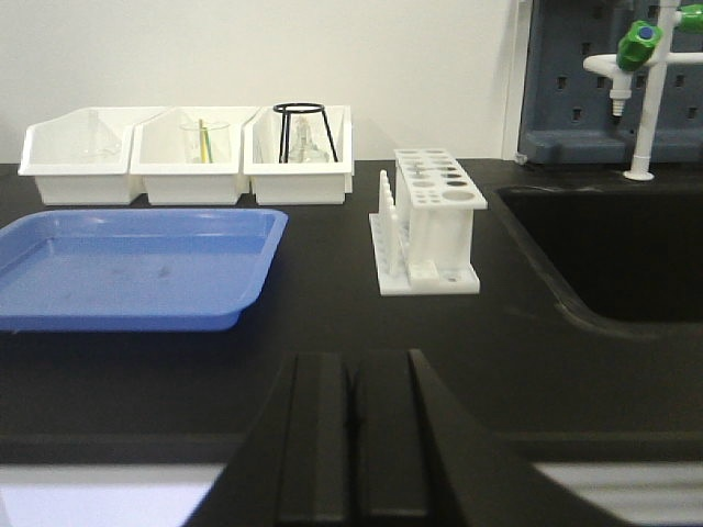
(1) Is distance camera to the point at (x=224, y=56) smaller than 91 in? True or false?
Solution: true
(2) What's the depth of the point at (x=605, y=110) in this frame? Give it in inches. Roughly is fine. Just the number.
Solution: 39
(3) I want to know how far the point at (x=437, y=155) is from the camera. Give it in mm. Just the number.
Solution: 688
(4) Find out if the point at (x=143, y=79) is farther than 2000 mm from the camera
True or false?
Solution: false
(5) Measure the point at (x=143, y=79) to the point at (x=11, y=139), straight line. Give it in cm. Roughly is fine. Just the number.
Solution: 30
